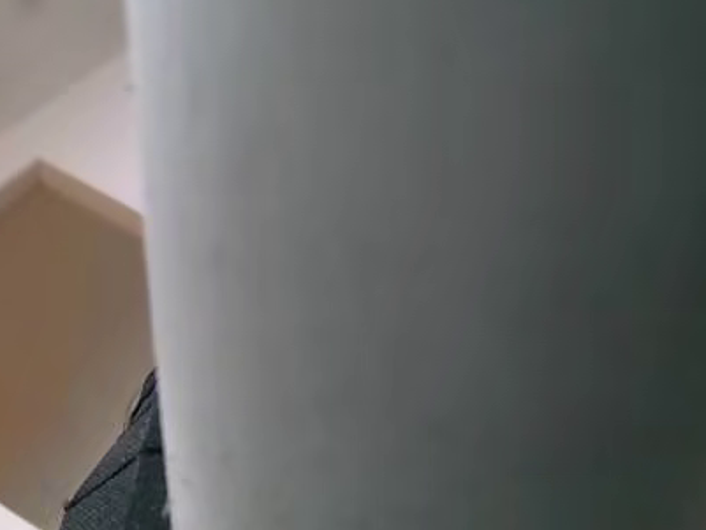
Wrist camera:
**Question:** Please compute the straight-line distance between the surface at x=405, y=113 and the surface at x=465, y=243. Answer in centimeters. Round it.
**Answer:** 1 centimeter.

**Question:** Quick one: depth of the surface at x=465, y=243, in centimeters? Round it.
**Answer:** 5 centimeters.

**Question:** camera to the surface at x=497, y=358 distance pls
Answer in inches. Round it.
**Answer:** 2 inches.

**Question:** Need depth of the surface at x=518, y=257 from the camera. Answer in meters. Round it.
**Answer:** 0.05 meters.

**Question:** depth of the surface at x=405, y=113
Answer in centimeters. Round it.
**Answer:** 4 centimeters.

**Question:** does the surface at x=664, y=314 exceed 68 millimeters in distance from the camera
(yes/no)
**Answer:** No.

